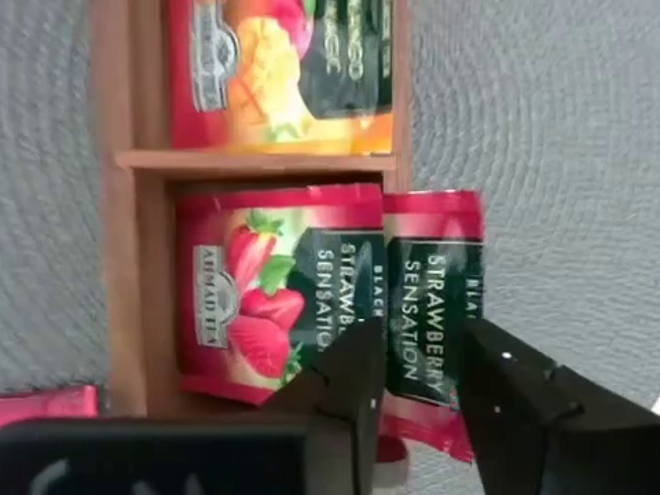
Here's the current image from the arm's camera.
The strawberry sachet at (x=431, y=323) appears at a camera distance of 10.6 centimetres.
The segment joining point (x=233, y=235) and point (x=8, y=66) has a length of 9.5 centimetres.
The estimated depth of point (x=568, y=402) from the camera is 6.0 centimetres.
Point (x=398, y=101) and the strawberry sachet at (x=431, y=323) are 6.0 centimetres apart.
Relative to the camera, point (x=497, y=90) sits at a depth of 17.4 centimetres.
The distance between the camera and point (x=657, y=28) comes out to 18.1 centimetres.
